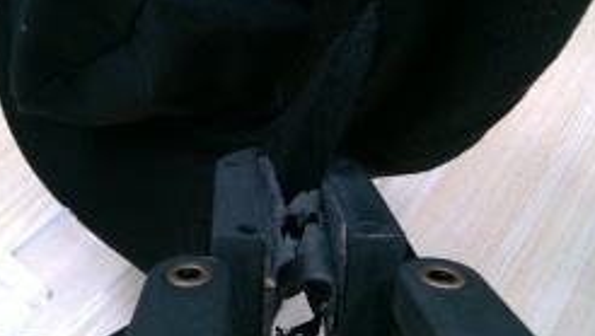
The segment joining the spot at pixel [344, 334] and the black fabric bag at [298, 13] has a length of 8.3 centimetres.
From the camera's viewpoint, the closer of the spot at pixel [180, 209] and the spot at pixel [119, 27] is the spot at pixel [119, 27].
The spot at pixel [385, 305] and the spot at pixel [49, 25] differ in depth, and the closer of them is the spot at pixel [385, 305].
The depth gap between the spot at pixel [199, 291] and the farther black fabric bag at [298, 13] is 6.4 centimetres.
The range from the camera to the spot at pixel [417, 267] is 7.8 centimetres.
The segment joining the spot at pixel [119, 27] and the spot at pixel [385, 305] has a length of 10.7 centimetres.
